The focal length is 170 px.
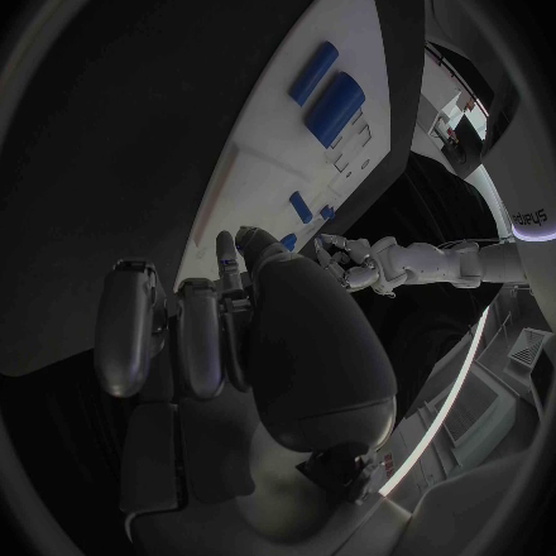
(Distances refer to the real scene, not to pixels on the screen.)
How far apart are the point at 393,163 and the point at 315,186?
398mm

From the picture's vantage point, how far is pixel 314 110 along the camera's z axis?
133 mm

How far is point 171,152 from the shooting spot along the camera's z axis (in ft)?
0.323

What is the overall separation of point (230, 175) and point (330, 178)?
211mm

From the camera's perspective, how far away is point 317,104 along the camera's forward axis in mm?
130

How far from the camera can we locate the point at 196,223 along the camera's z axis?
0.167 metres

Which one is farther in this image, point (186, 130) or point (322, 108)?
point (322, 108)

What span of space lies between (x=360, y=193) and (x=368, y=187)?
37 millimetres

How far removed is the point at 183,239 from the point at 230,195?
0.078m

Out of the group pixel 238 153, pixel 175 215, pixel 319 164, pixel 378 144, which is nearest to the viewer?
pixel 238 153

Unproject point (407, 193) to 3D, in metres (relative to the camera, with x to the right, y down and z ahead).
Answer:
(0.987, -0.501, 1.022)

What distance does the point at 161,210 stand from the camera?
0.428 feet

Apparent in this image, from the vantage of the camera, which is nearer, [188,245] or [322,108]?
[322,108]

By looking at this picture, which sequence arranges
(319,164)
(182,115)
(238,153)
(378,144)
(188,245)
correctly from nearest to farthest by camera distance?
(182,115) < (238,153) < (188,245) < (319,164) < (378,144)

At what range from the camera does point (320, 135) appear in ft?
0.456

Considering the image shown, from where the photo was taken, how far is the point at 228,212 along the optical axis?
0.167 meters

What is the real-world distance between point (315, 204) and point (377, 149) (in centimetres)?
17.2

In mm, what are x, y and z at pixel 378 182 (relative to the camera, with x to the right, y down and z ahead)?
(343, -256, 488)

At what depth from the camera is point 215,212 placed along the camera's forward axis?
6.06 inches

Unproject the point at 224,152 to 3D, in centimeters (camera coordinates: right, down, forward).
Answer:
(-4.5, -8.7, 12.6)

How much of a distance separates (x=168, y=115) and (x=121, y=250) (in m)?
0.117

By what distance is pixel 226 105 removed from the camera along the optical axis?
3.85 inches

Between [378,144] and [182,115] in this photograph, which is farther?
[378,144]
